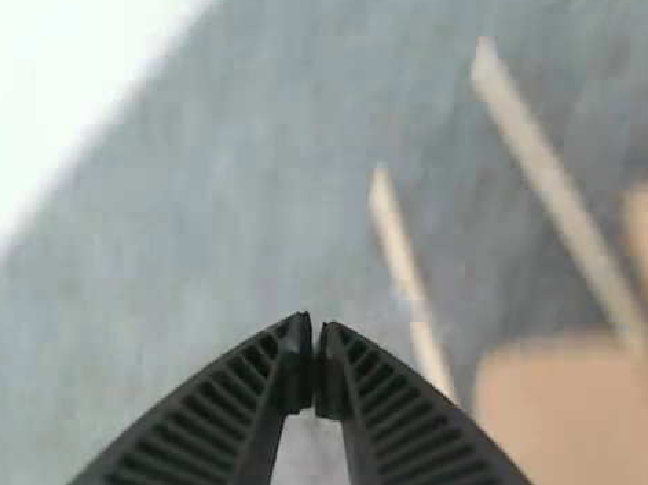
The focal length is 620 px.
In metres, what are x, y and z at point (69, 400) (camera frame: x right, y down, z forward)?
(-0.115, 0.071, 0.289)

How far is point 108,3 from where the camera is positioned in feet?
0.973

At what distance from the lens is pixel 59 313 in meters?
0.304

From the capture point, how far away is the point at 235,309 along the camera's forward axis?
26.5 cm

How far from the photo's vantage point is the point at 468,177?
0.778 ft

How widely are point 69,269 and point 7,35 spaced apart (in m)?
0.109

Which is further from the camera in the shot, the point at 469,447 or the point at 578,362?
the point at 578,362

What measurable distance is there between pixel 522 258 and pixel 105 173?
0.678 feet

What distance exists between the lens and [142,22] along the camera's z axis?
0.312 m

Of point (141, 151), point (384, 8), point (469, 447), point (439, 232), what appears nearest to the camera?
point (469, 447)

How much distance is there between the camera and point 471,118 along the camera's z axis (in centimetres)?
24.3

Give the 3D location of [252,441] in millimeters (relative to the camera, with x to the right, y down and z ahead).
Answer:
(-11, 31, 98)

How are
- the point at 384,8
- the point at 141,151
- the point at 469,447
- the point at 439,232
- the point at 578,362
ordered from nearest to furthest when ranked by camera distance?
the point at 469,447 < the point at 578,362 < the point at 439,232 < the point at 384,8 < the point at 141,151

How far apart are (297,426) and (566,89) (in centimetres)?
16.5

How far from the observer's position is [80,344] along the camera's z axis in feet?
0.967

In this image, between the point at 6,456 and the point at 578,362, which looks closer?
the point at 578,362

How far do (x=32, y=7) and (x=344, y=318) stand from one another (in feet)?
0.631

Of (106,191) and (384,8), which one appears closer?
(384,8)

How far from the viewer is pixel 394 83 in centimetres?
26.0

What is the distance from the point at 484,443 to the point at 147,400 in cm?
20.8

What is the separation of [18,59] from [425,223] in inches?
7.84

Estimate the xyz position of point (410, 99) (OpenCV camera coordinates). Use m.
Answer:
(0.036, -0.060, 0.255)

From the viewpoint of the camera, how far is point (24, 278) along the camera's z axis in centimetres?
32.0
